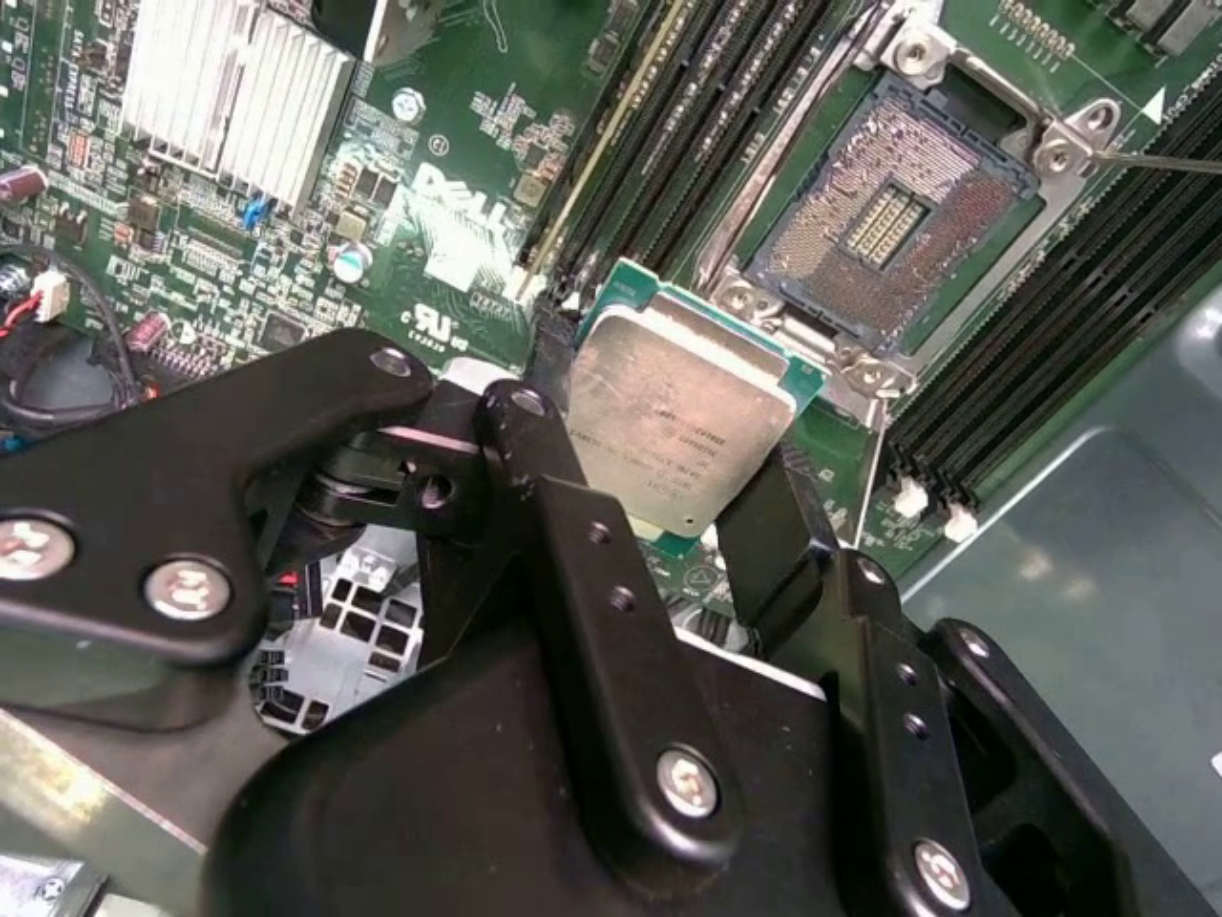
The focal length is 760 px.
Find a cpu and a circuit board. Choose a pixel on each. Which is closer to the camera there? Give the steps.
Cpu: pixel (678, 409), depth ≈ 14.7 cm
Circuit board: pixel (480, 251), depth ≈ 20.6 cm
Compare the depths: 14.7 < 20.6
Closer: cpu
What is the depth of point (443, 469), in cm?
11.0
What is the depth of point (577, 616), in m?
0.076
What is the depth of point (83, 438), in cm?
7.1
